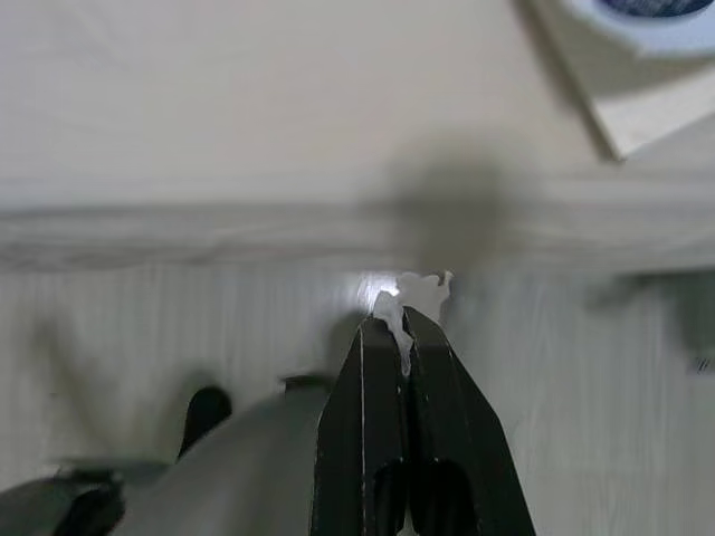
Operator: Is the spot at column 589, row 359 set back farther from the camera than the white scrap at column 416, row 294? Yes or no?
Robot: Yes.
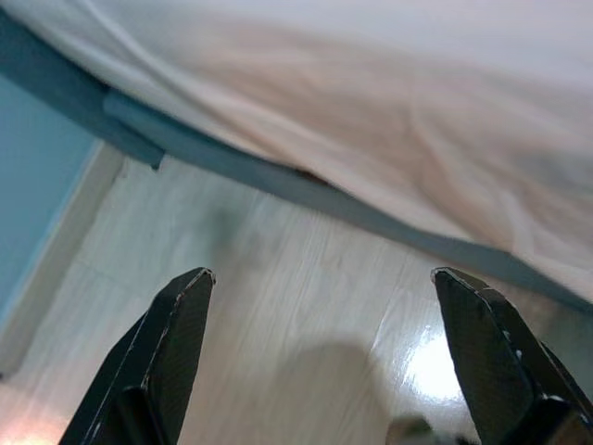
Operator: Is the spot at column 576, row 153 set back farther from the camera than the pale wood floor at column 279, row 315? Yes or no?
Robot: No.
